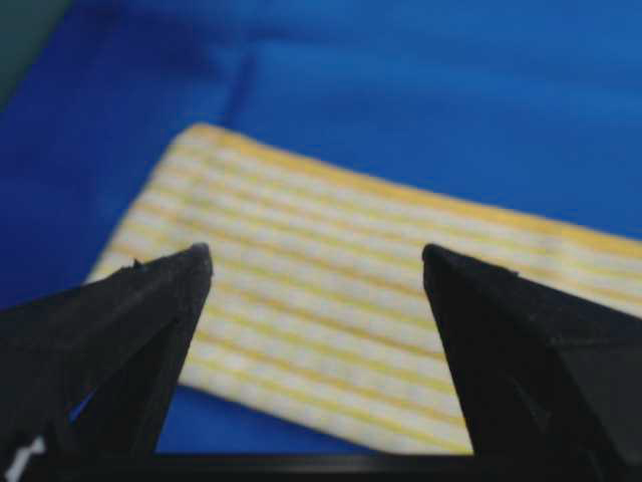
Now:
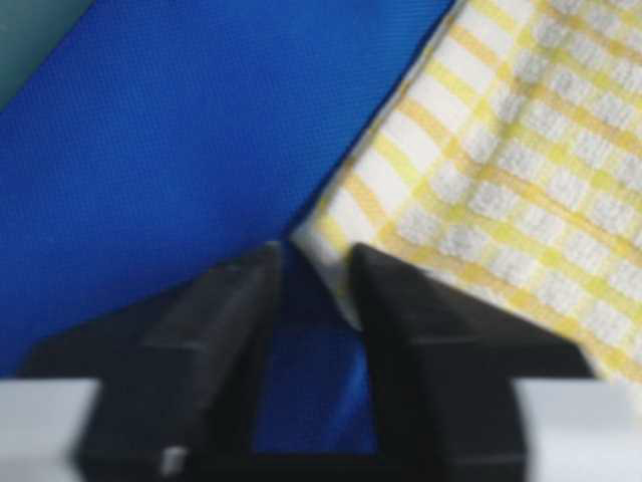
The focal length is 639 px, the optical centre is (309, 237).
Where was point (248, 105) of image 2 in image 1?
[24, 261]
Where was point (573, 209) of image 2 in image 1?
hidden
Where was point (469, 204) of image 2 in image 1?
hidden
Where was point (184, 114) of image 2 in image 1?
out of view
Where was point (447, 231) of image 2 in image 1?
hidden
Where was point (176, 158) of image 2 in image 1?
out of view
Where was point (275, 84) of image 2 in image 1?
[39, 247]
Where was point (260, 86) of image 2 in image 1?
[30, 250]
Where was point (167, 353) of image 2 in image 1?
on the gripper
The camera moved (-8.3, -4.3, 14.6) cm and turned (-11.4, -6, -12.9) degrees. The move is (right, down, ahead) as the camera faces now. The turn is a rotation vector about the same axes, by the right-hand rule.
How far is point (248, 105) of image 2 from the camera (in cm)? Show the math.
Same point in image 1: (24, 261)
Lens distortion: small
With the camera's turn undone = (24, 261) rotated by (11.4, 6, 12.9) degrees = (111, 79)
Shift in x = 111 - 248 = -137 px
Pixels from centre = 111 - 309 = -198 px
Depth = (focal length * move right - pixels from centre * move ahead) / shift = (639 * (-8.3) - (-198) * 14.6) / (-137) = (-5303.7 - (-2890.8)) / (-137) = -2412.9 / (-137) = 17.6 cm
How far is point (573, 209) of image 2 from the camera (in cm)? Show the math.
Same point in image 1: hidden, so can't triangulate
Depth ~ 16.4 cm
